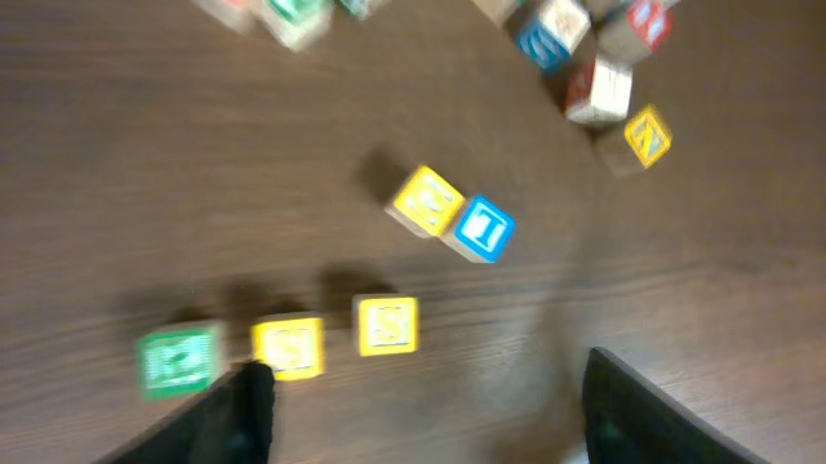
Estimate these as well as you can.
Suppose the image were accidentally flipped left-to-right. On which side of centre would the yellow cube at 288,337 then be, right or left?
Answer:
Right
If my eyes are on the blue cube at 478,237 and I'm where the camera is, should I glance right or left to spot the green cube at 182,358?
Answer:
Left
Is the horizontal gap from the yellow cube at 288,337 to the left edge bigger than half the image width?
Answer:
No
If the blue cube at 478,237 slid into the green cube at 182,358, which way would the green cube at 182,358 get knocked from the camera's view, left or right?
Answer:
Left
